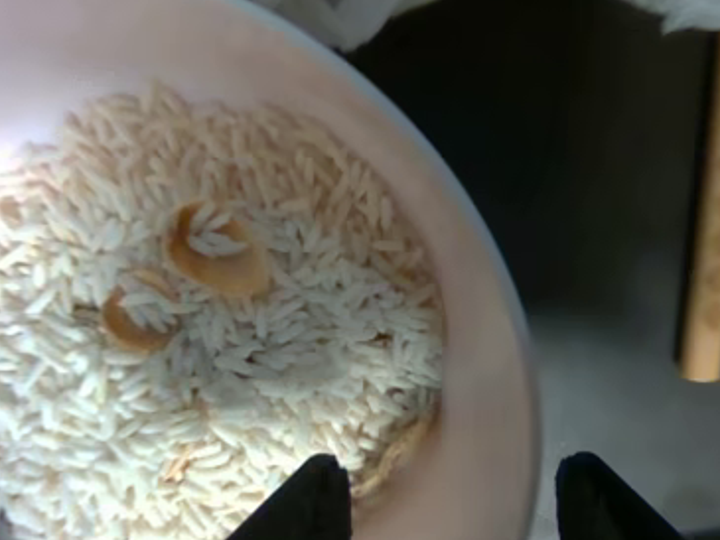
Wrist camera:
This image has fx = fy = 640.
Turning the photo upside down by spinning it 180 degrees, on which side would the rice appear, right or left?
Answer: Right
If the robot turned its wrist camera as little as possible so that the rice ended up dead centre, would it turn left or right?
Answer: Left
